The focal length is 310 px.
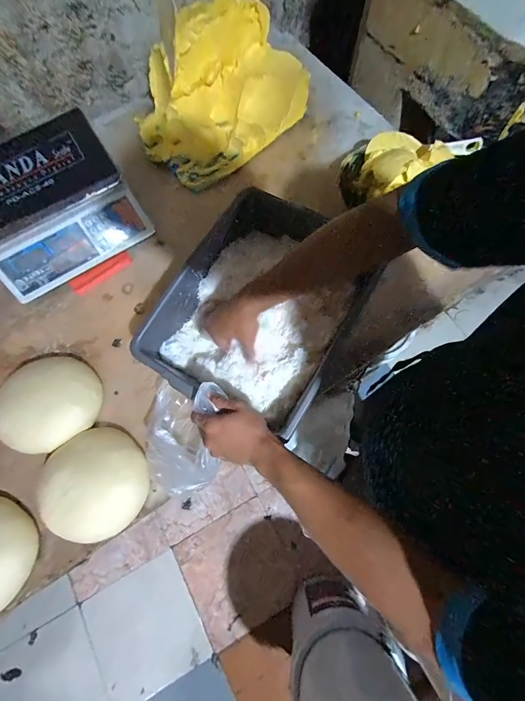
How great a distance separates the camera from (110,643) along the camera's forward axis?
1.228m

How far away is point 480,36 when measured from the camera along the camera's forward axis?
0.654 metres

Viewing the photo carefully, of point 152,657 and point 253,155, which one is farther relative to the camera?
point 152,657

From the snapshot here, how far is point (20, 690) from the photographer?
1202 mm

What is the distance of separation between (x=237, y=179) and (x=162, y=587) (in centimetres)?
149.9

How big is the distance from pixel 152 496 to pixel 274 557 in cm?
92.1

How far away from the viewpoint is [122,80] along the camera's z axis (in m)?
1.172

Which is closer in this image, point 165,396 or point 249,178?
point 165,396

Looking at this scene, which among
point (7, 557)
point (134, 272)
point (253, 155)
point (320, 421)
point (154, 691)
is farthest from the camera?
point (154, 691)

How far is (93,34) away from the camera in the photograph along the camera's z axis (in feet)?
3.402

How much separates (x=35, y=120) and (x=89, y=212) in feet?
2.863

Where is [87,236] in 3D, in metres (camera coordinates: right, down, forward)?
(-0.375, -0.244, 0.669)

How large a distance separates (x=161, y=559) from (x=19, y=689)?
690mm

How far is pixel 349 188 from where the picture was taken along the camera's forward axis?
693 millimetres

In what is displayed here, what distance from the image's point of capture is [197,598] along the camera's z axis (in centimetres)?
124.0

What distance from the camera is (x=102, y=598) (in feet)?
4.150

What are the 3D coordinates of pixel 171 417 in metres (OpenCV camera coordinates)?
(-0.172, 0.127, 0.592)

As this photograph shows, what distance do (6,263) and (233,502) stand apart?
1.154 metres

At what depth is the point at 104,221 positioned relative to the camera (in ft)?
2.192

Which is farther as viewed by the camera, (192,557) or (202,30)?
(192,557)

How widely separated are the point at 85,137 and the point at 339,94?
24.67 inches

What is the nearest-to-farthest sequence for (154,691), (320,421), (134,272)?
(134,272), (320,421), (154,691)

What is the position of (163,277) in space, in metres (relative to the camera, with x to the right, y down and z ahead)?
(-0.222, -0.165, 0.701)
